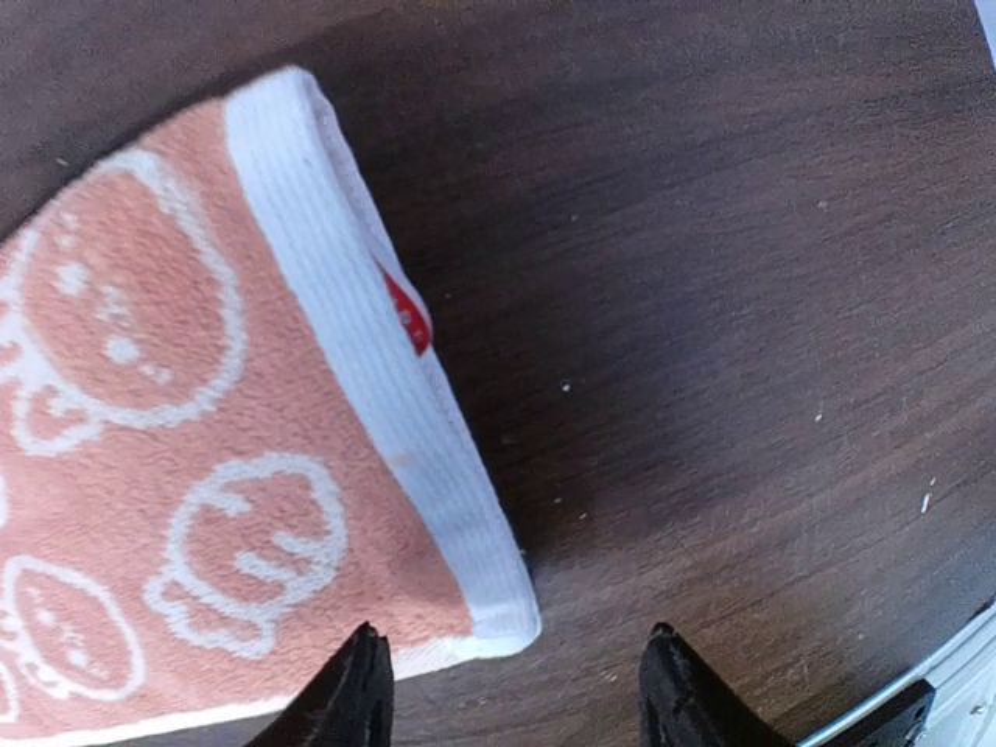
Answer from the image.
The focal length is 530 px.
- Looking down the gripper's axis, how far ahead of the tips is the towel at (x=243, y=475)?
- 0.01 m.
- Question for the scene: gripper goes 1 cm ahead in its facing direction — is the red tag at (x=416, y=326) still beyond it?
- Yep.
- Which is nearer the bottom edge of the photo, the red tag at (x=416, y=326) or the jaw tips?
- The jaw tips.
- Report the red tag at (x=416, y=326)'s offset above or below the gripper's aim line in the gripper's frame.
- Up: 0.06 m.
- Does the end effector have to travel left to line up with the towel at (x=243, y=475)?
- Yep.
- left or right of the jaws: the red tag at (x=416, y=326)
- Left.
